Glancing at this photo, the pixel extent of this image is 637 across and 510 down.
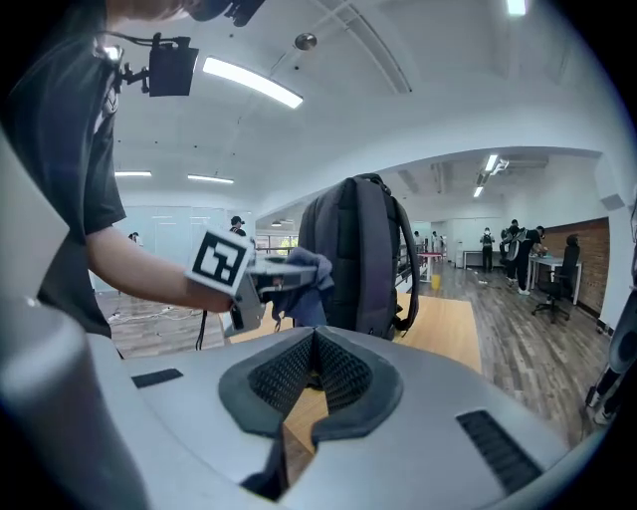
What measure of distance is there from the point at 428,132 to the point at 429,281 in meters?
3.33

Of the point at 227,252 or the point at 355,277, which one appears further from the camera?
the point at 355,277

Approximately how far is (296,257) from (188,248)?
5.48 m

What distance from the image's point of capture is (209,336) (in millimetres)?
1481

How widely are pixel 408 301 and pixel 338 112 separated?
3297mm

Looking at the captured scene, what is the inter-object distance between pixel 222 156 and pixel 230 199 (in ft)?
5.24

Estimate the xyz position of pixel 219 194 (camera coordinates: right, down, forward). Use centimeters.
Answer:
(-331.9, -198.0, 450.3)

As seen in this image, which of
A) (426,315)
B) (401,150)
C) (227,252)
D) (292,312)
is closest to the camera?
(227,252)

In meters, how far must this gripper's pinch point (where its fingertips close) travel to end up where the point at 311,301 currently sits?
0.14

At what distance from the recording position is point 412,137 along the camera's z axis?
1626 millimetres

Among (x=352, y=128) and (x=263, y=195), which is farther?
(x=263, y=195)

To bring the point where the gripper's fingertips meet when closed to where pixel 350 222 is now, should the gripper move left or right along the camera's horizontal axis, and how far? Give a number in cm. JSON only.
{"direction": "right", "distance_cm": 6.9}

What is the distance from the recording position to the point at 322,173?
9.587ft

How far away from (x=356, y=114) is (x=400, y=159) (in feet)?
4.21

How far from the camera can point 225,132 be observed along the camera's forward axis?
8.593 ft

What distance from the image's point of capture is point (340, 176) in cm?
262.6

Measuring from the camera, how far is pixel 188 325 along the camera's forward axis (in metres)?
1.61

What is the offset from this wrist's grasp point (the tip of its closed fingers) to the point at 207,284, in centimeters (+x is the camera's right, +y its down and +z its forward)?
(-12.1, -1.5, 4.7)

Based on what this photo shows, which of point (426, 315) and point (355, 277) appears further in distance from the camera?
point (426, 315)

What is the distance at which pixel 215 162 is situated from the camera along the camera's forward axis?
3680 millimetres

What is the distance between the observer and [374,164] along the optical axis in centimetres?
212.2

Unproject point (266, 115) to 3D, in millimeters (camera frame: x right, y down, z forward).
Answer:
(-986, -2731, 2303)

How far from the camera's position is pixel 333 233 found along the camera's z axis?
26.8 centimetres

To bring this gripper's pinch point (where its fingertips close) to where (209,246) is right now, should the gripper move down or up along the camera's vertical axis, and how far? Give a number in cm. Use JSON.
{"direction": "up", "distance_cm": 5.9}

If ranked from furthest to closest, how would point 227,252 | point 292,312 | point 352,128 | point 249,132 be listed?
point 249,132 → point 352,128 → point 292,312 → point 227,252

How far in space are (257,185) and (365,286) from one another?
234.22 inches

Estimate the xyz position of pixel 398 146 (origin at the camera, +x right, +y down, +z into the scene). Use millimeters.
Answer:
(1228, -1561, 1803)
